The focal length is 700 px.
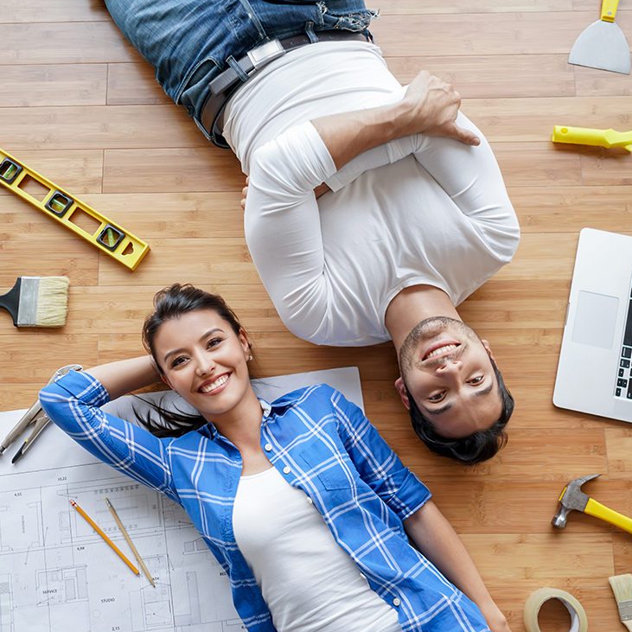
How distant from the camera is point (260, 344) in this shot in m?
1.75

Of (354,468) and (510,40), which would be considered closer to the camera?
(354,468)

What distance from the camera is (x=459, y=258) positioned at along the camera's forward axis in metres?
1.52

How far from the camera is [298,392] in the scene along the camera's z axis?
164 centimetres

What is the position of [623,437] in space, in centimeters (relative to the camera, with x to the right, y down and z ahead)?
(76, 30, 170)

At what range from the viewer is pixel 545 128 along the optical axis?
182cm

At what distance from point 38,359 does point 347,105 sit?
3.16ft

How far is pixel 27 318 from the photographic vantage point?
174 centimetres

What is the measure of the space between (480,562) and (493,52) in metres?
1.29

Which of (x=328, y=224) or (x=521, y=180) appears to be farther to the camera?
(x=521, y=180)

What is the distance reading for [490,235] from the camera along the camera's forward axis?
4.99ft

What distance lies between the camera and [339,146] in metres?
1.42

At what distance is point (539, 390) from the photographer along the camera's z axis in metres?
1.72

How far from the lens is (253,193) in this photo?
1.44 metres

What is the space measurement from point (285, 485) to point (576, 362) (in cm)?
77

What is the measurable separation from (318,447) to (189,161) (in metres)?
0.81

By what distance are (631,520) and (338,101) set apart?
118 centimetres

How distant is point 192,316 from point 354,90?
60cm

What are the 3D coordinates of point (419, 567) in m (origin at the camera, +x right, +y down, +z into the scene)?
(0.23, 0.55, 1.52)

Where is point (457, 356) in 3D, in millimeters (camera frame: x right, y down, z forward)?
(281, 81, 1382)
